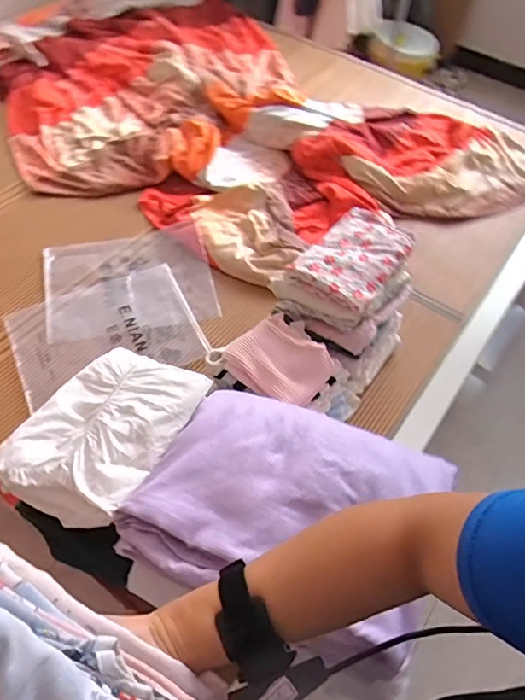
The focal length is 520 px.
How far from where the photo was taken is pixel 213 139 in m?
1.49

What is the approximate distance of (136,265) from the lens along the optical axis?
1292mm

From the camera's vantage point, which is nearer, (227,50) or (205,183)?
(205,183)

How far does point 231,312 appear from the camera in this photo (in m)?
1.19

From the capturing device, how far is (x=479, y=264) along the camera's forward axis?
4.856ft

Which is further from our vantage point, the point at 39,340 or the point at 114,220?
the point at 114,220

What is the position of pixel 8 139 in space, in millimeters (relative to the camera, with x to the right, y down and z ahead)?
(-746, -619, 1560)

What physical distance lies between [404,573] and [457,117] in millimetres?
1744

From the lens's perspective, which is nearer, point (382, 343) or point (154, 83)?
point (382, 343)

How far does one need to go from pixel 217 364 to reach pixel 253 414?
17.4 cm

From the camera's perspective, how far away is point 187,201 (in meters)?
1.39

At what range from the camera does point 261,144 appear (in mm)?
1538

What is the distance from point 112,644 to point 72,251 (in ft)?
3.79

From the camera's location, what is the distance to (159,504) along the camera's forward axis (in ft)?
2.26

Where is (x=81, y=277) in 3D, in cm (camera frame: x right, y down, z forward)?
(-43.2, -17.2, 125.2)

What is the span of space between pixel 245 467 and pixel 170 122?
3.926 ft

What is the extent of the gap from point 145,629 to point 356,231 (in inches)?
34.02

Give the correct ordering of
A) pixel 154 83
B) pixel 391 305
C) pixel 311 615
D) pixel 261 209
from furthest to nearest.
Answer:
pixel 154 83
pixel 261 209
pixel 391 305
pixel 311 615

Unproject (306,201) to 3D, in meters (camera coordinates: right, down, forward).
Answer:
(0.123, -0.407, 1.428)

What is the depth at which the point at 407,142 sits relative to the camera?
1.63 m

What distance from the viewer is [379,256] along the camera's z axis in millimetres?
999

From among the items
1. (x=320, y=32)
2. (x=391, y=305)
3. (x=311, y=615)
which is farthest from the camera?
(x=320, y=32)

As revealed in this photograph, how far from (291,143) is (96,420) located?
109.1 centimetres
